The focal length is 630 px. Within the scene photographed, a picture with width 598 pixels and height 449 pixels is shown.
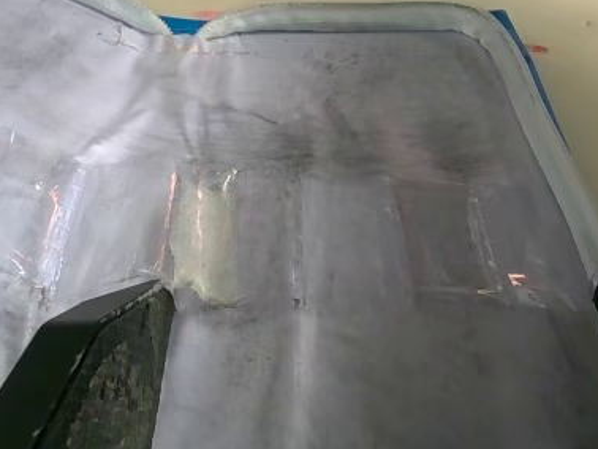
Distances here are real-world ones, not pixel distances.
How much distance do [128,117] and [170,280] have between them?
0.043 meters

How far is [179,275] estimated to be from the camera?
105mm

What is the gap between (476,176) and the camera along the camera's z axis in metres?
0.126

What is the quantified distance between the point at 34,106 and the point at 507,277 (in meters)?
0.096

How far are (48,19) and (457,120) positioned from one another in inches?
3.76

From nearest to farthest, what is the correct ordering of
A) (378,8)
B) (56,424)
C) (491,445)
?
(56,424)
(491,445)
(378,8)

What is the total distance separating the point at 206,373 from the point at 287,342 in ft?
0.044

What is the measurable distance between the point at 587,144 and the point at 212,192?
8.6 centimetres

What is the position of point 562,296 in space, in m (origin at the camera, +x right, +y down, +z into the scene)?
(0.045, 0.012, 0.106)

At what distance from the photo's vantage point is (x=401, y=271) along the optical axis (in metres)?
0.110

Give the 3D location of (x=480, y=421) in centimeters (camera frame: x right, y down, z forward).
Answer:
(2.7, 2.9, 9.1)

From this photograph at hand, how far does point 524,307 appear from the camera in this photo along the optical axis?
0.104 metres

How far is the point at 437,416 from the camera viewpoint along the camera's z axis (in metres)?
0.092

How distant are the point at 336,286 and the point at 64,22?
0.303 ft

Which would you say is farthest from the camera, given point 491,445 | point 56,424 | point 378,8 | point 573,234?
point 378,8

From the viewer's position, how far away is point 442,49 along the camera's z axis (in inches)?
6.16

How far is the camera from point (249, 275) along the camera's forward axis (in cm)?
10.7

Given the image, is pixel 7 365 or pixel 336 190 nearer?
pixel 7 365

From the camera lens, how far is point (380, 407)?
0.093m

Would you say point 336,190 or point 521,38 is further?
point 521,38

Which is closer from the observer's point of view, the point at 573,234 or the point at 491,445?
the point at 491,445

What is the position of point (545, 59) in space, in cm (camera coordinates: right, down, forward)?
(6.6, -4.4, 16.6)

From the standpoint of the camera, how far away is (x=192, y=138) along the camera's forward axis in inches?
5.10
